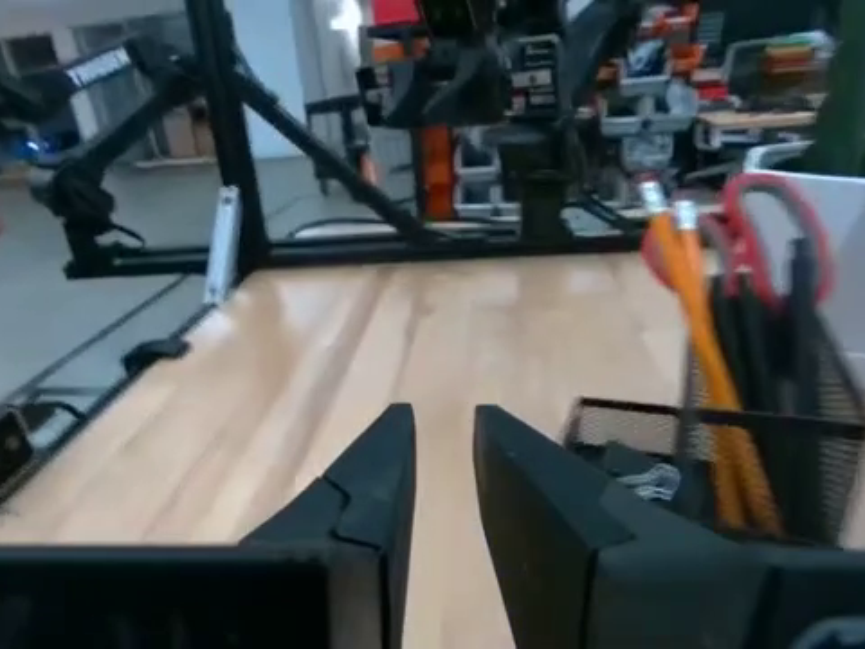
1. Would you say the organizer near [808, 447] is left or right of the gripper? Tell me briefly.
Hmm, right.
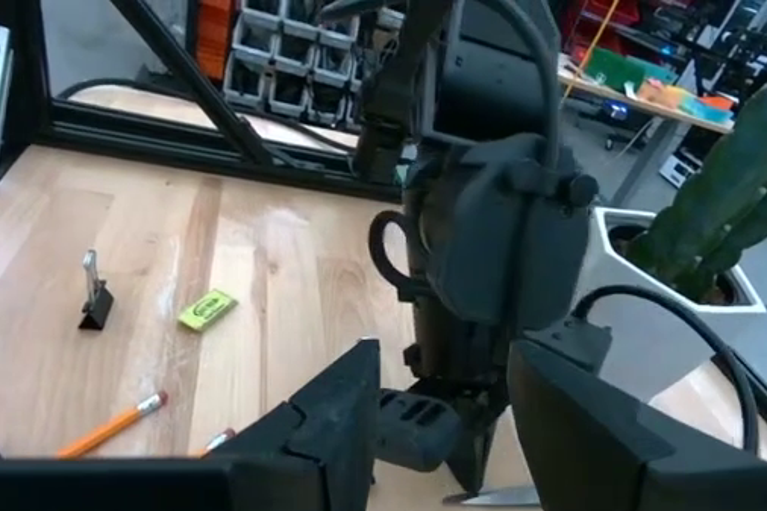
2. Would you say the small black clip near [99, 302] is left or right of the gripper? Tell me briefly.
Hmm, left.
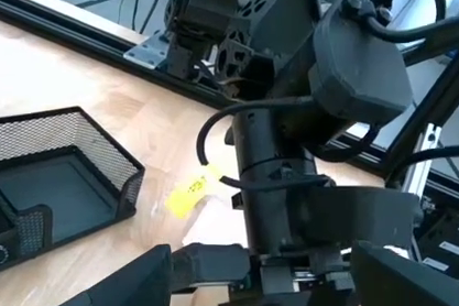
3. Would you say the organizer near [59, 164] is left or right of the gripper? Tell me briefly.
Hmm, left.
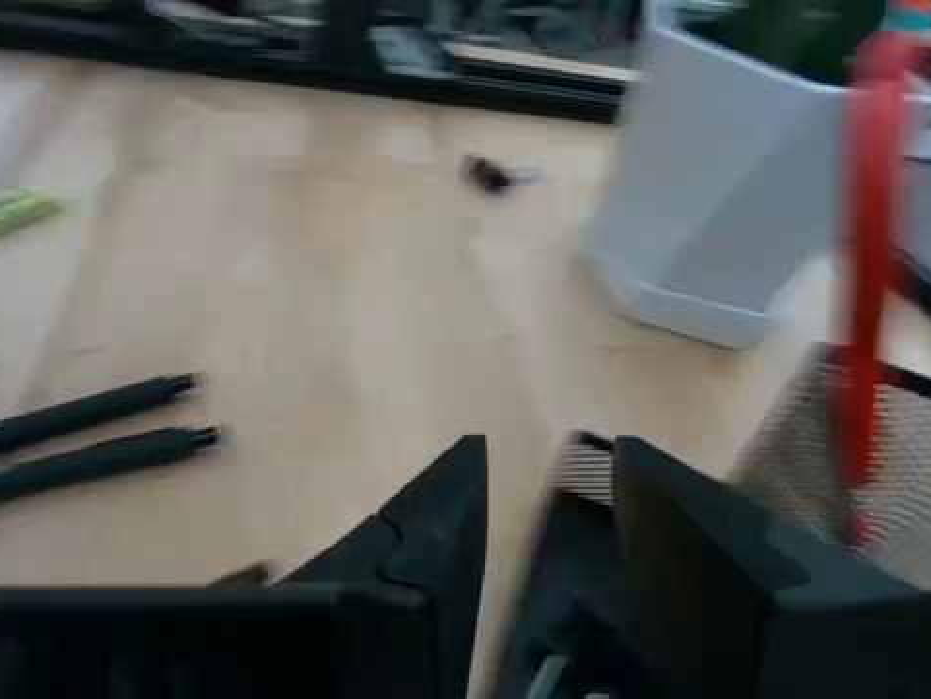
4. Would you say the small yellow-green eraser is left or right of the gripper? Tell me briefly.
Hmm, left.
